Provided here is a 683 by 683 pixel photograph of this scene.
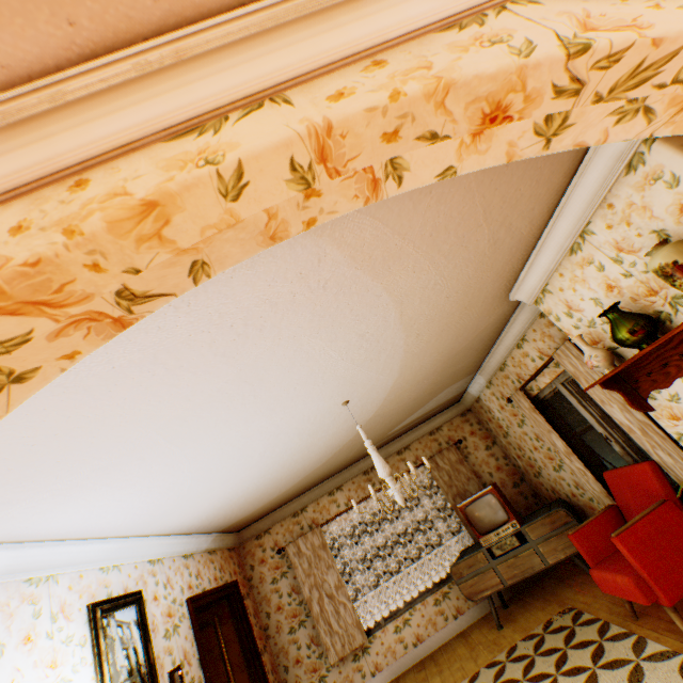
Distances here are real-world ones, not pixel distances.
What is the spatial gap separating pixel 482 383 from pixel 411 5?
596 cm

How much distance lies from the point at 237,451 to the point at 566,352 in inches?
146

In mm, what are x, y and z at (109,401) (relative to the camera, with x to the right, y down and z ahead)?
(-1306, 339, 1922)

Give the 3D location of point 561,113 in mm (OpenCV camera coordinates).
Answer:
(650, -672, 1007)

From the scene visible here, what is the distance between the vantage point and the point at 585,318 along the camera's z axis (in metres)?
3.10

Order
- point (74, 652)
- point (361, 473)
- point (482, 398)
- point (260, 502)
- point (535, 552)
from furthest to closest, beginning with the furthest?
point (361, 473), point (482, 398), point (260, 502), point (535, 552), point (74, 652)

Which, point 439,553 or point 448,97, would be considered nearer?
point 448,97

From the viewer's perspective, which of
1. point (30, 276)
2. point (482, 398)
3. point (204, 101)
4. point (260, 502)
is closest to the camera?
point (30, 276)

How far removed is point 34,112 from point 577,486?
661 cm

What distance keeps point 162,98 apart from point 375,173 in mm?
588

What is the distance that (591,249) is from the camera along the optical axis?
272cm

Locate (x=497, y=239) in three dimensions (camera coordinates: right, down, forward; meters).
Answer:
(1.22, -0.79, 2.66)

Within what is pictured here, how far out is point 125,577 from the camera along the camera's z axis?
364 cm

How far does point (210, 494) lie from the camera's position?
4.11m

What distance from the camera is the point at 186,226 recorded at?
86 cm

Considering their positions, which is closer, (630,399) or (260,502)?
(630,399)

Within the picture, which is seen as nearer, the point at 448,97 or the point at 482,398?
the point at 448,97

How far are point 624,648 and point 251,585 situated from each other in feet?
18.4

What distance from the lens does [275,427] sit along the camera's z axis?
11.3 feet

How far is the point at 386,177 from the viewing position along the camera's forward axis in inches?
40.7

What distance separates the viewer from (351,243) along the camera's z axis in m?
1.88

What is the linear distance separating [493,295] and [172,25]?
3341 mm

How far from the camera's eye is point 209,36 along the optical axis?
2.94 ft
